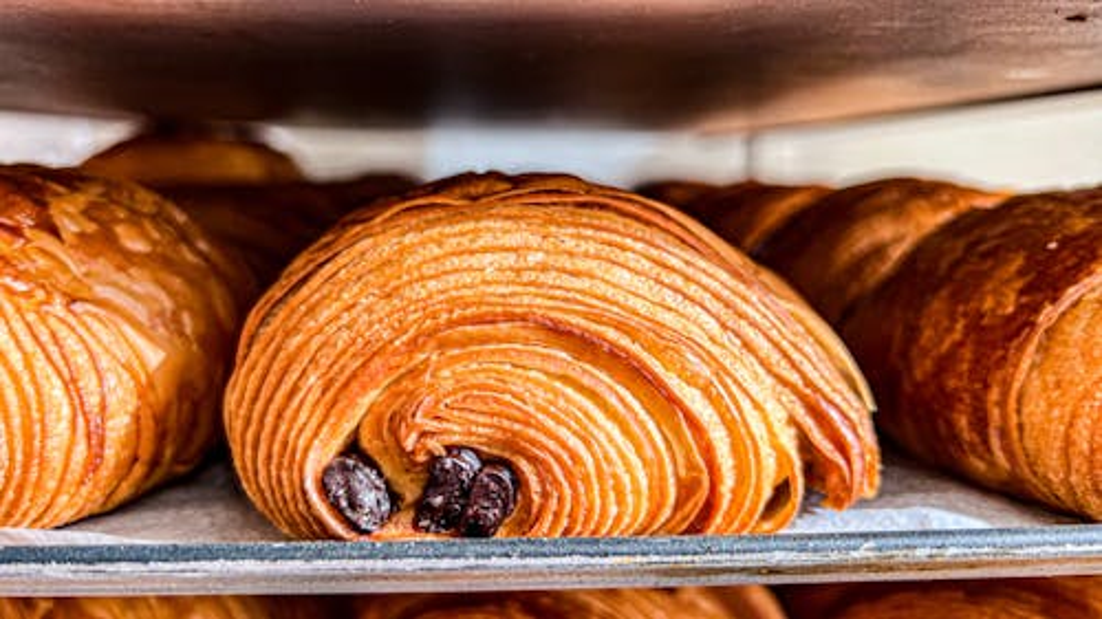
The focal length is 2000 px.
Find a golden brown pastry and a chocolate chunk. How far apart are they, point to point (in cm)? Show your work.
Golden brown pastry: pixel (538, 377), depth: about 27.3 cm
Chocolate chunk: pixel (448, 490), depth: about 27.1 cm
Difference across the image: about 1.9 cm
Depth difference = 27.3 - 27.1 = 0.2 cm
Distance = sqrt(difference across the image^2 + depth difference^2) = sqrt(1.9^2 + 0.2^2) = 1.9 cm
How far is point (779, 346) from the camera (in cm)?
27.9
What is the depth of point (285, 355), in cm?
27.8
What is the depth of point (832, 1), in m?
0.281
